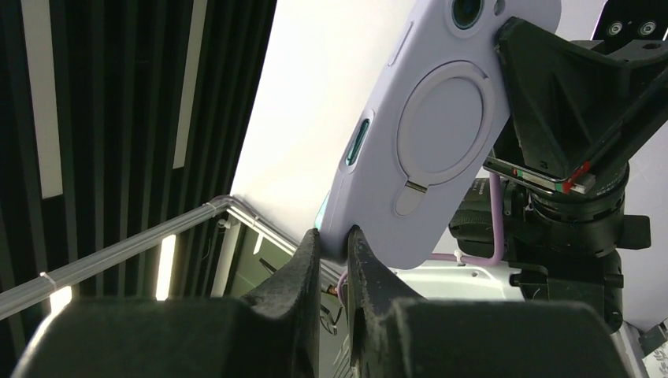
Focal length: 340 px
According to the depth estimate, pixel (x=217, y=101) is 237 cm from the camera.
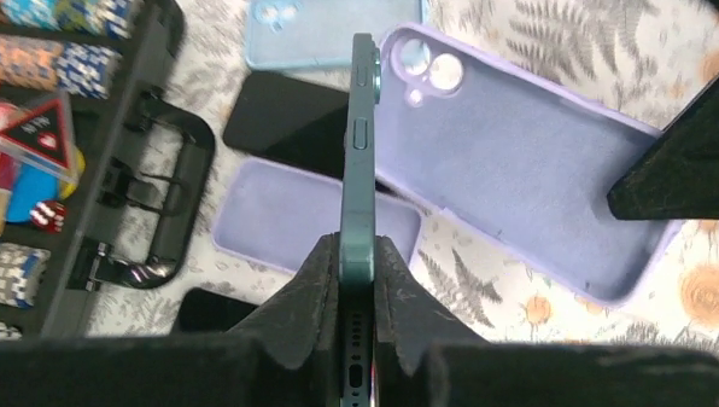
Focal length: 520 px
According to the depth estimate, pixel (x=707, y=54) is 39 cm from the camera.
